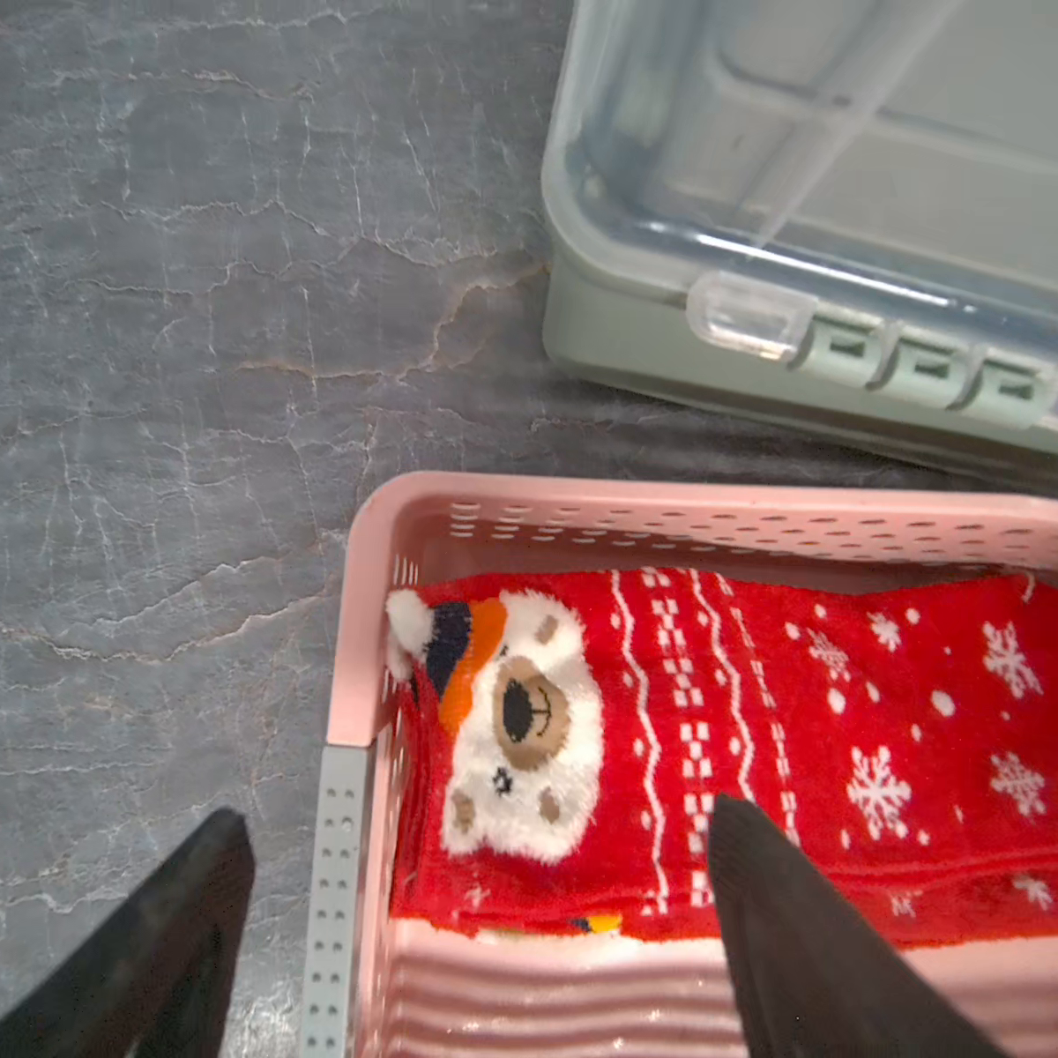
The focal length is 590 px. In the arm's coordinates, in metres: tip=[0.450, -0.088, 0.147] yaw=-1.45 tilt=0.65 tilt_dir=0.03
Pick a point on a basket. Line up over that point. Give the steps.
Basket: pixel (558, 986)
Spot straight below the gripper: (462, 770)
Error right in the image ≈ 0.037 m
Error up in the image ≈ -0.087 m
Image right, in the arm's axes = (cos(yaw), sin(yaw)) = (cos(-1.45), sin(-1.45)) = (0.121, -0.993)
Image up, in the arm's axes = (-sin(yaw), cos(yaw)) = (0.993, 0.121)
Move = error right × image right + error up × image up = 0.037 × (0.121, -0.993) + (-0.087) × (0.993, 0.121) = (-0.082, -0.047) m
New position = tip + move = (0.450, -0.088) + (-0.082, -0.047) = (0.368, -0.135) m
Length of the move = √((-0.082)² + (-0.047)²) = 0.095 m
Lined up already (within 0.02 m)? 0.095 ≥ 0.02, so no
